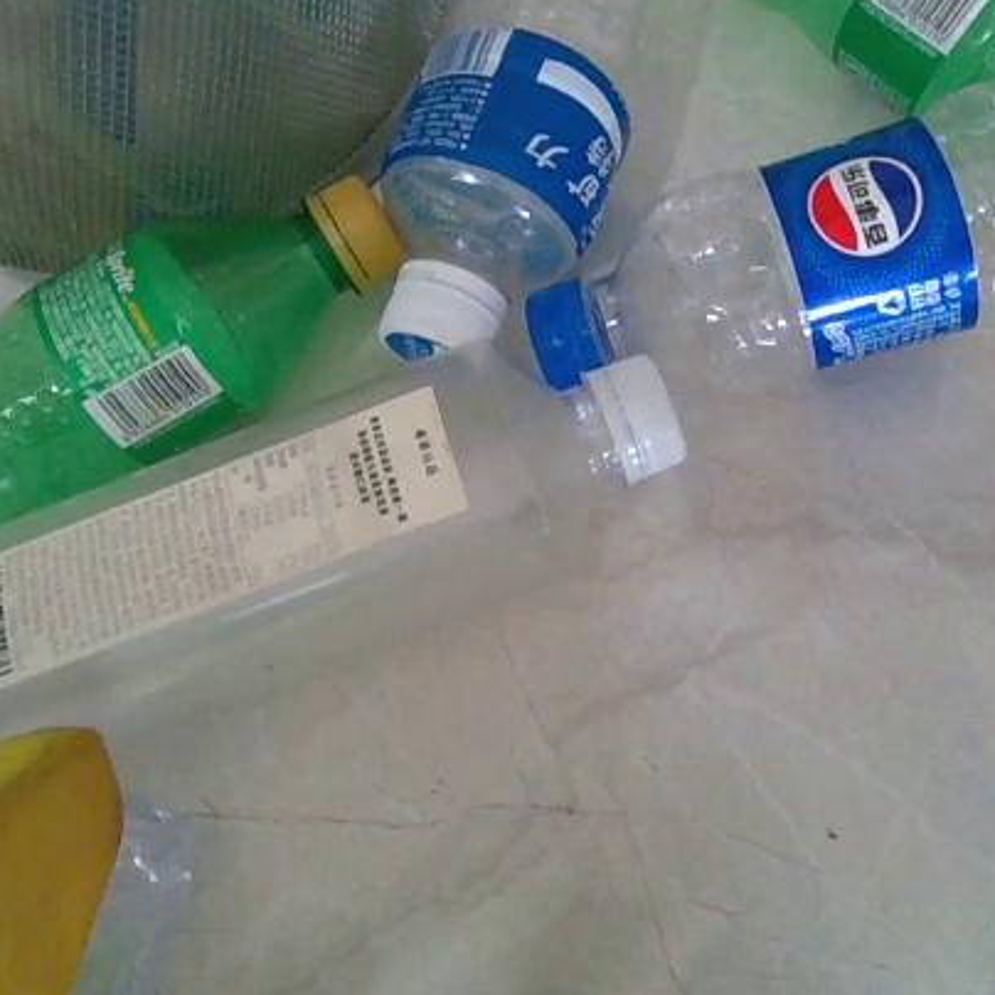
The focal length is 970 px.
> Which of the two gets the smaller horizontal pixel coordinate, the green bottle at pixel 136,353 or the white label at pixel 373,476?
the green bottle
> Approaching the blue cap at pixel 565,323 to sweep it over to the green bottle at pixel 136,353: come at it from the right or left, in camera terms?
right
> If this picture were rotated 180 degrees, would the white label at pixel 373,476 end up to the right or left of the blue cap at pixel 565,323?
right
